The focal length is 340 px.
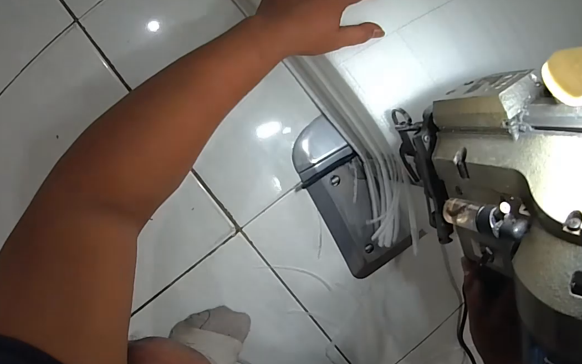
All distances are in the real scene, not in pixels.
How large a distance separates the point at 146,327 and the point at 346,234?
34.4 cm

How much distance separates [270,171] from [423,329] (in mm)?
428

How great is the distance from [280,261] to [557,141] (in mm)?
409

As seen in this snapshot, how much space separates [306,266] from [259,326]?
121mm

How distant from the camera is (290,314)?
507 millimetres

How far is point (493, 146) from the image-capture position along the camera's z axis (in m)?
0.209

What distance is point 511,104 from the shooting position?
0.188m

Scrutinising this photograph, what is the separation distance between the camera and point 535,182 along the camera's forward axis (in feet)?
0.542

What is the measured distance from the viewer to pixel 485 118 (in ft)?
0.682

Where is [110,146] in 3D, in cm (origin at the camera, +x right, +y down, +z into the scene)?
(-11.7, -2.7, 20.1)

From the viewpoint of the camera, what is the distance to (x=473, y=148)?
0.746 ft

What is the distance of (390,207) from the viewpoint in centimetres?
43.9

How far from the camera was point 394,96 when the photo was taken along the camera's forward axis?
364 millimetres

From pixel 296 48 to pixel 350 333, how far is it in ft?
1.489

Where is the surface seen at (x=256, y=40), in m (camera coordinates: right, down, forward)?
(-0.027, -0.123, 0.276)

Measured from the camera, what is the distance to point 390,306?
550 mm

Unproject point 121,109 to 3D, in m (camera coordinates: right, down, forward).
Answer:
(-0.121, -0.056, 0.221)
